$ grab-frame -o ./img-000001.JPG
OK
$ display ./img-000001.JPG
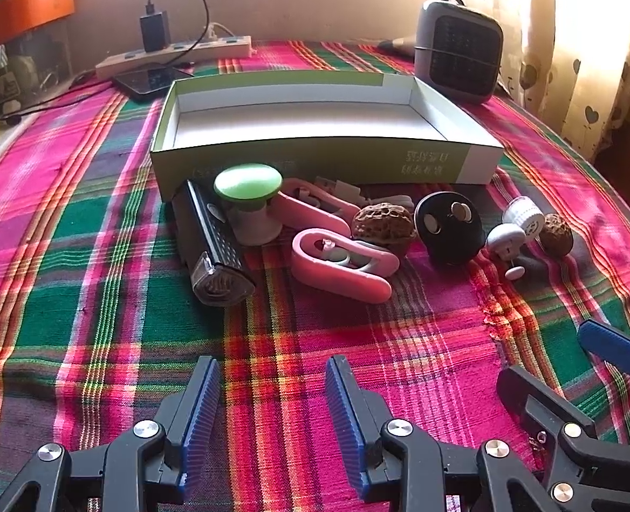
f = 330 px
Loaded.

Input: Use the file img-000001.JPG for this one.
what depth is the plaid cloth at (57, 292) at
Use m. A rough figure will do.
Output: 0.13 m
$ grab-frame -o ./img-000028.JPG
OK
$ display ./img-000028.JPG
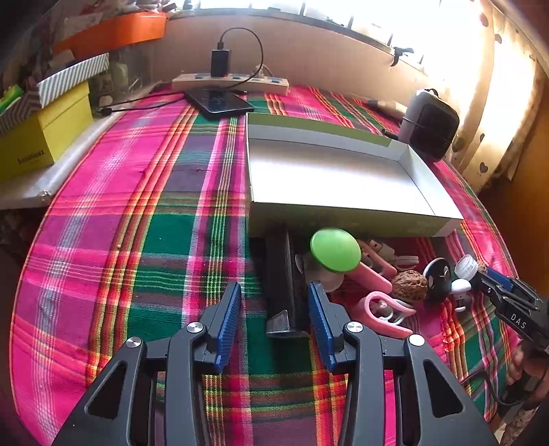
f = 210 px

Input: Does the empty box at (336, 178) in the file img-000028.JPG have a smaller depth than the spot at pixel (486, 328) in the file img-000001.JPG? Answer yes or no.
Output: no
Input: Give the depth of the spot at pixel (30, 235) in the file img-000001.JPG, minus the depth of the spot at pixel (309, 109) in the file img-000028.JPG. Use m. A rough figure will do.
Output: -0.17 m
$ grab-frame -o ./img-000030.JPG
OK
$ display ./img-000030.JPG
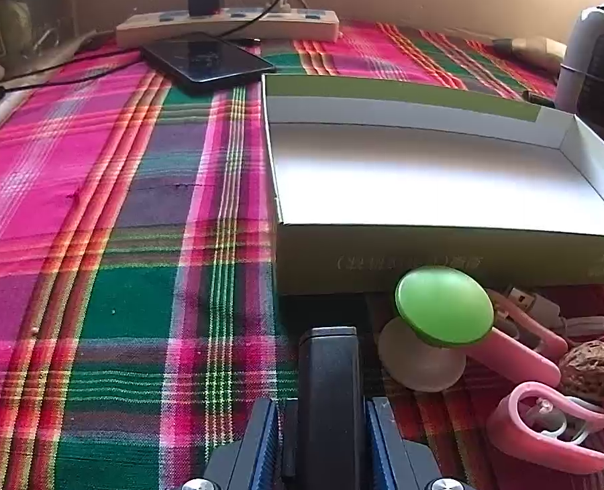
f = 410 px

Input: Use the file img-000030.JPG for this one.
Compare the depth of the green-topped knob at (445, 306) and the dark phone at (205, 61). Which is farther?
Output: the dark phone
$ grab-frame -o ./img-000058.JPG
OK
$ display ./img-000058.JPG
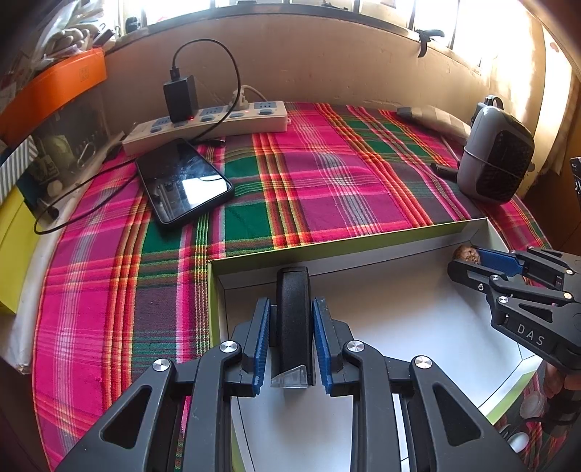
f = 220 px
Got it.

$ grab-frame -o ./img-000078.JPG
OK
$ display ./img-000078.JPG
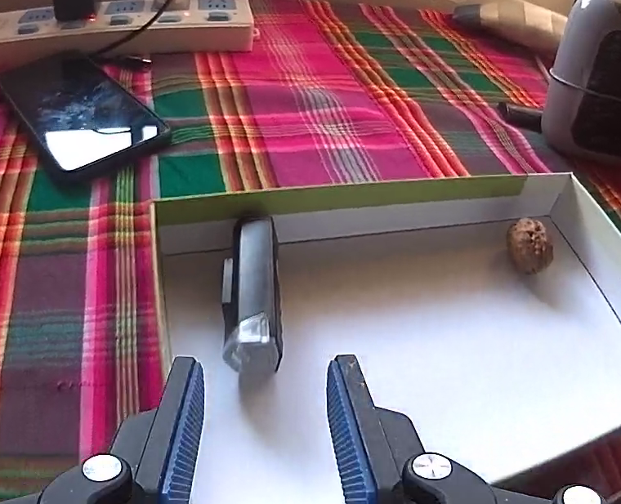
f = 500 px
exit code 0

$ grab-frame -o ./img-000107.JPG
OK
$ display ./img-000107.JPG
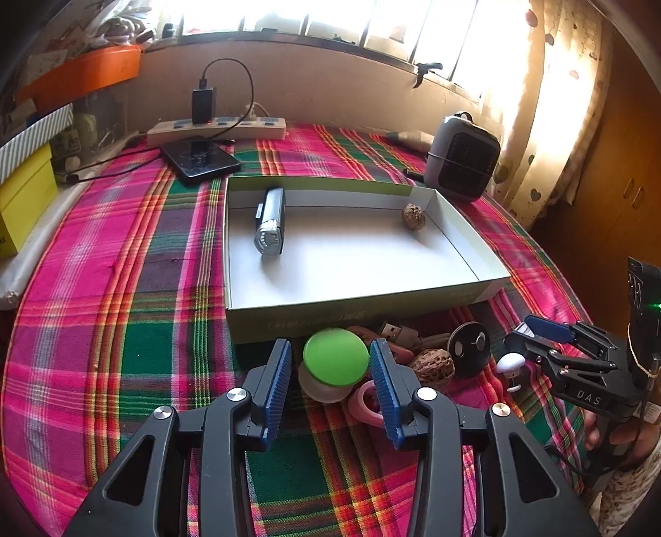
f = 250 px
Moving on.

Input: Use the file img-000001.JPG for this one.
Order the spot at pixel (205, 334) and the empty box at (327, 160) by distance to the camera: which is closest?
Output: the spot at pixel (205, 334)
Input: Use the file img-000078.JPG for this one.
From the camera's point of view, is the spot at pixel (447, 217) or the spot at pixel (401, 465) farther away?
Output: the spot at pixel (447, 217)
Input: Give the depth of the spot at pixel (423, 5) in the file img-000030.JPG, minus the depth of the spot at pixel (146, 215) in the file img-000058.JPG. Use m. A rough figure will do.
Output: 0.37 m
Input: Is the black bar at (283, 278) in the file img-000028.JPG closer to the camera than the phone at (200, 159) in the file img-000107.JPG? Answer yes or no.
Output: yes
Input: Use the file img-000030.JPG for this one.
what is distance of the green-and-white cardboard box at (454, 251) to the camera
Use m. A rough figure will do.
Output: 0.15 m
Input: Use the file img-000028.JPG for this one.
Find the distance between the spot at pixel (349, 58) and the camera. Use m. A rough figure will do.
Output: 0.43 m
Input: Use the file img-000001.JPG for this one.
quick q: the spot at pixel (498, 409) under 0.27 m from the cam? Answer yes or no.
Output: yes
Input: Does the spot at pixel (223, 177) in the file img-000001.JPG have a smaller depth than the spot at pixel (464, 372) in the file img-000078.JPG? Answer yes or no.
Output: yes
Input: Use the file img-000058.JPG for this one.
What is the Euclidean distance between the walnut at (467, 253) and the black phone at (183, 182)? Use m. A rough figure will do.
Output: 0.27 m
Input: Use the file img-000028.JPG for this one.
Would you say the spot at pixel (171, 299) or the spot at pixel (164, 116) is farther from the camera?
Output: the spot at pixel (164, 116)
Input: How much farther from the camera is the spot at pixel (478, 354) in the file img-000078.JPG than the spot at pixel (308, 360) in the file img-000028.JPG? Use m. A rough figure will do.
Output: 0.11 m
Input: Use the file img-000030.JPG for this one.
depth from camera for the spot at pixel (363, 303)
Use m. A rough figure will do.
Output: 0.16 m
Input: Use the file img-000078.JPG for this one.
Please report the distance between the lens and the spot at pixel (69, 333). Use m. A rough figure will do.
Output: 0.20 m
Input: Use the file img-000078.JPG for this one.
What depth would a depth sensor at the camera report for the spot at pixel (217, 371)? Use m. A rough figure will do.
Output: 0.20 m
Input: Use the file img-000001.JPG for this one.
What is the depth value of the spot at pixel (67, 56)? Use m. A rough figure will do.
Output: 0.43 m
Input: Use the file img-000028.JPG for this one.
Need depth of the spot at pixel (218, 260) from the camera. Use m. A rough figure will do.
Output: 0.14 m
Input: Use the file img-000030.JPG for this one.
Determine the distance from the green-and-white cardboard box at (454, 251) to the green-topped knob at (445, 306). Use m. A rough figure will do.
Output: 0.03 m
